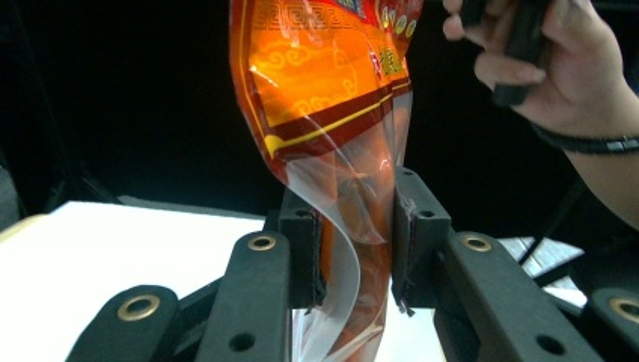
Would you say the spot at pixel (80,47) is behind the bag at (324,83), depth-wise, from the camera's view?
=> yes
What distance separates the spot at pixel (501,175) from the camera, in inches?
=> It's roughly 43.9 in from the lens.
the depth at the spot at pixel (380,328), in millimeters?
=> Its depth is about 98 mm.
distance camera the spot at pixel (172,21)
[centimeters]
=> It's roughly 99.7 cm from the lens.
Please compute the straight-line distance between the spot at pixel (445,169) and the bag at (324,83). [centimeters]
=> Straight line: 113.0 cm.
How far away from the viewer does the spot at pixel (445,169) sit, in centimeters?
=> It's about 111.9 cm away.
